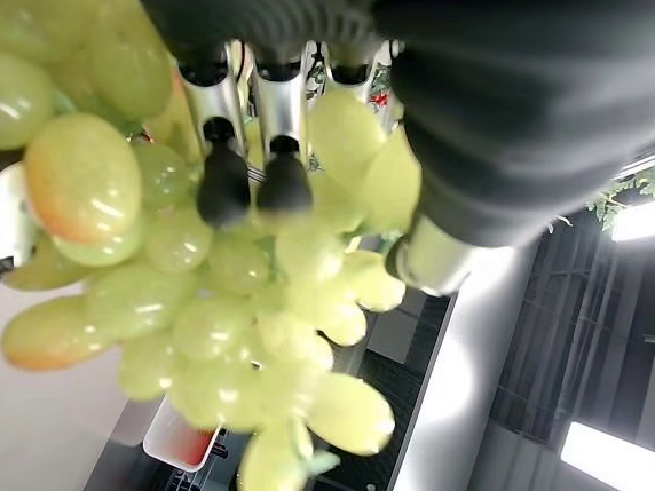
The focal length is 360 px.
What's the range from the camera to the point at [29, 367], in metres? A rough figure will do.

About 0.13 m from the camera.

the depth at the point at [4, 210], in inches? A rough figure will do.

Depth: 4 in.

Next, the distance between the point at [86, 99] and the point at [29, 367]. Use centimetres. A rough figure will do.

Around 10 cm, point to point.

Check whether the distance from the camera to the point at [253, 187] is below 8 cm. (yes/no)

no

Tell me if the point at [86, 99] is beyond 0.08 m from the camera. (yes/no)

yes

